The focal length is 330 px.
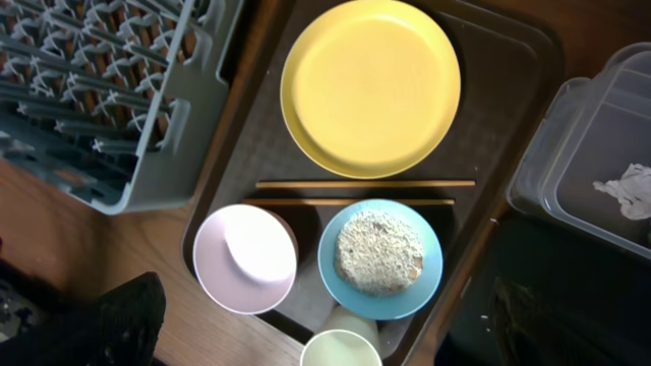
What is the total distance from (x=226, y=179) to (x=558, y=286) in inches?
14.91

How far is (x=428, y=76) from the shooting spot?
13.54 inches

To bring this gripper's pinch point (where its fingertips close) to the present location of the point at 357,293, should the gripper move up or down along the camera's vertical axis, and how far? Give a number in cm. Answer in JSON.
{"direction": "down", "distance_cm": 8.5}

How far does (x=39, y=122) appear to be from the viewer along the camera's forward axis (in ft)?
1.436

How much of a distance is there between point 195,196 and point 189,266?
0.092 meters

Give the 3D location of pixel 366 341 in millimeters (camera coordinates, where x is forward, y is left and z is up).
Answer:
(292, -39, -142)

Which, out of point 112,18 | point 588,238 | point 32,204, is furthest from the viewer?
point 32,204

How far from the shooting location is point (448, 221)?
1.147ft

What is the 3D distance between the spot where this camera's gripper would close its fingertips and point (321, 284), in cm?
30.2

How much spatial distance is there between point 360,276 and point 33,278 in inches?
19.24

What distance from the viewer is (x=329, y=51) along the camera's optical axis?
365mm

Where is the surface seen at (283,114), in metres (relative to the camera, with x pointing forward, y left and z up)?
(0.384, 0.046, 0.078)

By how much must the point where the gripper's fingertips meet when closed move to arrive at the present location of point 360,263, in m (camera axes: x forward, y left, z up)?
(0.260, -0.041, -0.054)

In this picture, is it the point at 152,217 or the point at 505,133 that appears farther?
the point at 152,217

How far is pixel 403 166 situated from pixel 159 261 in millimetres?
336

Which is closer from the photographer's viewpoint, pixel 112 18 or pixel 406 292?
pixel 406 292

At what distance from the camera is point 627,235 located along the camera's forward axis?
0.306 m

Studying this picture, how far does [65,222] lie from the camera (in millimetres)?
464

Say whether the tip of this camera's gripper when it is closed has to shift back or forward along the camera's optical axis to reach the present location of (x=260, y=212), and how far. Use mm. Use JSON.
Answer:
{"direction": "forward", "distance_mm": 255}

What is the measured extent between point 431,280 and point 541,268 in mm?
115

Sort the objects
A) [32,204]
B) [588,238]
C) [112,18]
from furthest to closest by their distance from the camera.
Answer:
[32,204] → [112,18] → [588,238]

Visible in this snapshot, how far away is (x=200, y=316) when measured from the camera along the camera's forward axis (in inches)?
16.74

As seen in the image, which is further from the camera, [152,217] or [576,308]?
[152,217]

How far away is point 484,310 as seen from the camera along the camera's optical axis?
34.6 cm

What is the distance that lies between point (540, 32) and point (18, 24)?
0.623m

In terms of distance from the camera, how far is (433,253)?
323 millimetres

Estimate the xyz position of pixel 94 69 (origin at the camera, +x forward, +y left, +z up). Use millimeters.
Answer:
(419, 293, 143)
